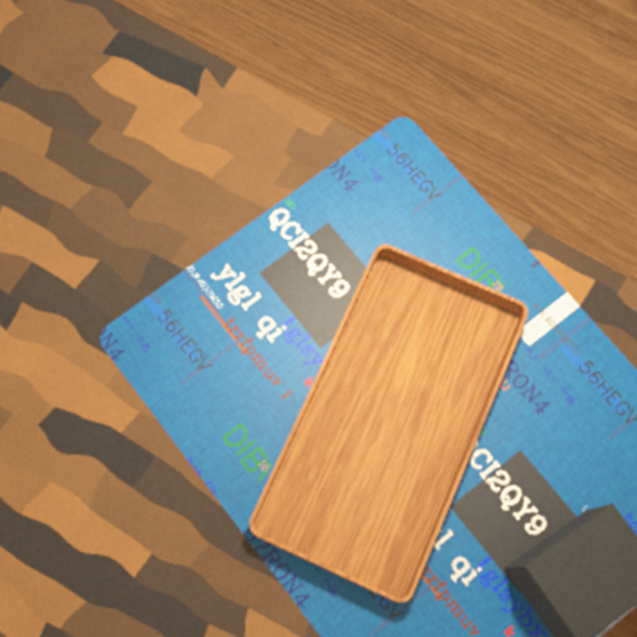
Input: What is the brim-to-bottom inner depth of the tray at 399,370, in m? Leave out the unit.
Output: 0.023
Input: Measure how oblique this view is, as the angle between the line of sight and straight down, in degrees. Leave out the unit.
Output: 17
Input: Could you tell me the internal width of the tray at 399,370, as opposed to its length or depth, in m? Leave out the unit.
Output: 0.144
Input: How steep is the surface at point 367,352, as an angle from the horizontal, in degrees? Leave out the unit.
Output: 0
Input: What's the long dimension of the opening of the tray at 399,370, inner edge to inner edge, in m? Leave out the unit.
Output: 0.284
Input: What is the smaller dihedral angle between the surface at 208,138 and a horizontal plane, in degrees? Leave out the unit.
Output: 0
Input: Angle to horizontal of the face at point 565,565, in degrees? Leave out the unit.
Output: 0
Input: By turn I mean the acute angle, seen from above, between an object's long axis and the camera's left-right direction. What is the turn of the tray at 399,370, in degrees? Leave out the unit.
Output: 66
